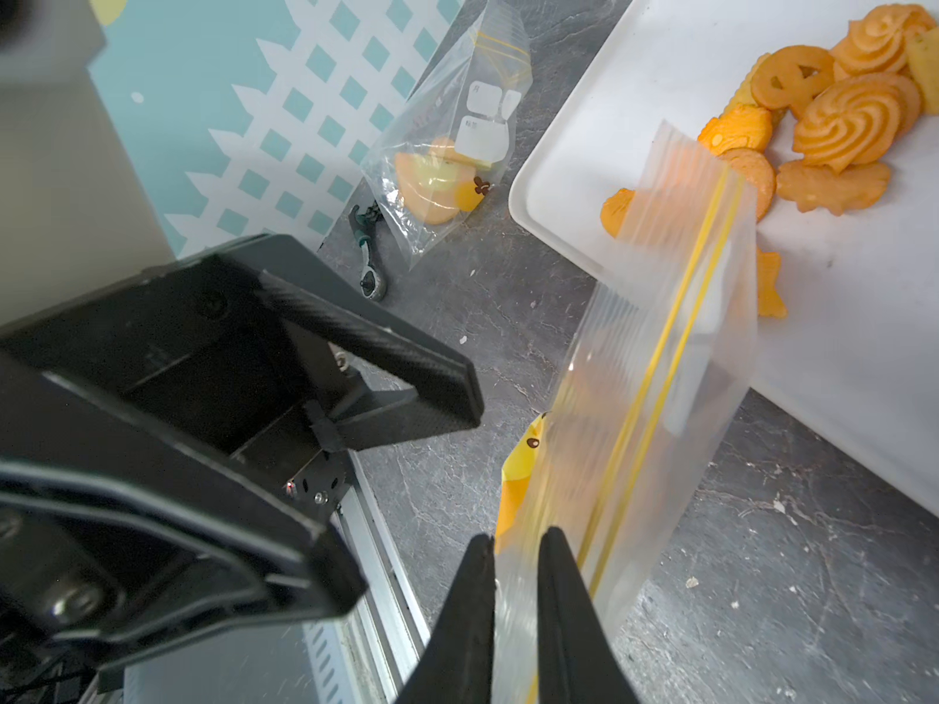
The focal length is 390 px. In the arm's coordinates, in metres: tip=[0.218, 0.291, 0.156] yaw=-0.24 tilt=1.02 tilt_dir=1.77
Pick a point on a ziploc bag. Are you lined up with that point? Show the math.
Ziploc bag: at (436, 159)
Spot straight below the gripper: (674, 548)
Error right in the image: about -0.127 m
Error up in the image: about 0.263 m
Image right, in the arm's axes = (cos(yaw), sin(yaw)) = (cos(-0.24), sin(-0.24)) = (0.971, -0.238)
Image up, in the arm's axes = (-sin(yaw), cos(yaw)) = (0.238, 0.971)
Move = error right * image right + error up * image up = -0.127 * (0.971, -0.238) + 0.263 * (0.238, 0.971) = (-0.061, 0.286) m
Goal = tip + move = (0.218, 0.291) + (-0.061, 0.286) = (0.157, 0.577) m
Distance to move = sqrt((-0.061)^2 + 0.286^2) = 0.292 m
Lined up (within 0.02 m)? 0.292 >= 0.02, so no
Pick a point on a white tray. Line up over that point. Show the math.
White tray: at (921, 358)
Spot straight below the gripper: (674, 548)
Error right in the image: about 0.115 m
Error up in the image: about 0.072 m
Image right, in the arm's axes = (cos(yaw), sin(yaw)) = (cos(-0.24), sin(-0.24)) = (0.971, -0.238)
Image up, in the arm's axes = (-sin(yaw), cos(yaw)) = (0.238, 0.971)
Move = error right * image right + error up * image up = 0.115 * (0.971, -0.238) + 0.072 * (0.238, 0.971) = (0.129, 0.043) m
Goal = tip + move = (0.218, 0.291) + (0.129, 0.043) = (0.347, 0.334) m
Distance to move = sqrt(0.129^2 + 0.043^2) = 0.136 m
Lined up before the move (within 0.02 m)? 0.136 >= 0.02, so no
